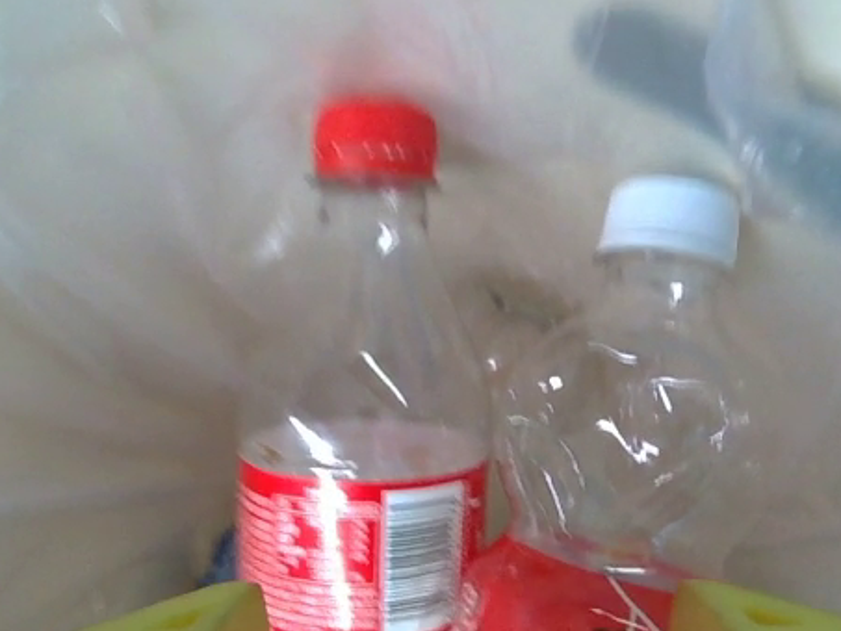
1. In a mirror-image copy of this photo, is the red cap at x=366, y=136 to the left or right of the white cap at x=687, y=216?
right
2. If the red cap at x=366, y=136 were moved to the other side of the white cap at x=687, y=216, which way would it travel in the picture, left or right?
right
